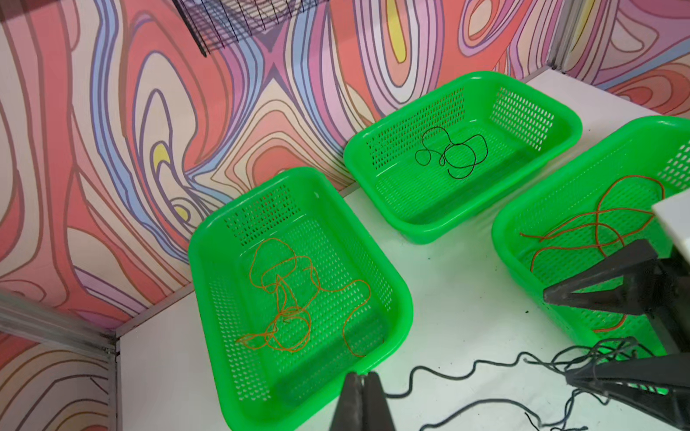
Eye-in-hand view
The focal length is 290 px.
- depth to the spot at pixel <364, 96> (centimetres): 57.4
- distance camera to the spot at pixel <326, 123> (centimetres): 56.9
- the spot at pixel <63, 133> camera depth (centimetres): 40.0
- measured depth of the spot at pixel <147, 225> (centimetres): 51.9
